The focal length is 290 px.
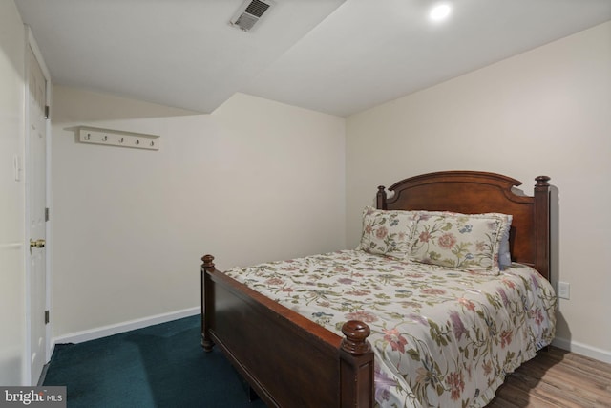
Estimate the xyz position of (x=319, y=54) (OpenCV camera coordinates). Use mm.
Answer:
(114, -1231, 2391)

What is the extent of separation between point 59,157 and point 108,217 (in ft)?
1.93

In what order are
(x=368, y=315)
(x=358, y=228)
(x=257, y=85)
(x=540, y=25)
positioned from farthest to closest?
(x=358, y=228)
(x=257, y=85)
(x=540, y=25)
(x=368, y=315)

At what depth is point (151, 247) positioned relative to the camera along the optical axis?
2725 millimetres

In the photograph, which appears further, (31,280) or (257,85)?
(257,85)

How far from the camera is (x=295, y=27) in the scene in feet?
5.18

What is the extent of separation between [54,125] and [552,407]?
3.86m

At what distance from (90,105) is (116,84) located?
34cm

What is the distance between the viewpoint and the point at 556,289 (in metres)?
2.27

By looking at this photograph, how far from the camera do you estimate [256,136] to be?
332cm

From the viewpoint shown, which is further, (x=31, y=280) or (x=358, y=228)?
(x=358, y=228)

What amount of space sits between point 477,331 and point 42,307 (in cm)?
282

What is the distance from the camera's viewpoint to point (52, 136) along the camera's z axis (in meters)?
2.29

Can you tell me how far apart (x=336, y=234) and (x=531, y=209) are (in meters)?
2.25

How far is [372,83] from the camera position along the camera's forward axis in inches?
117

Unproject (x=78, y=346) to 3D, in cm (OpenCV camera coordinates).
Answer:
(-182, 114, 232)

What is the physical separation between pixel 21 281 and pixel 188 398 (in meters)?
1.08

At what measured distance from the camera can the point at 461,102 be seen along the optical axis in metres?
2.81

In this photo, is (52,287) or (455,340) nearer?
(455,340)

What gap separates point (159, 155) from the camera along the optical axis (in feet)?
9.04

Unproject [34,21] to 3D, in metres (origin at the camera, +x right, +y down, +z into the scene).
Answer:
(-1.45, -0.98, 1.55)

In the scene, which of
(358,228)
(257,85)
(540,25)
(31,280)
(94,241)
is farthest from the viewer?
(358,228)

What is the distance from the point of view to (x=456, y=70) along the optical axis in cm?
268
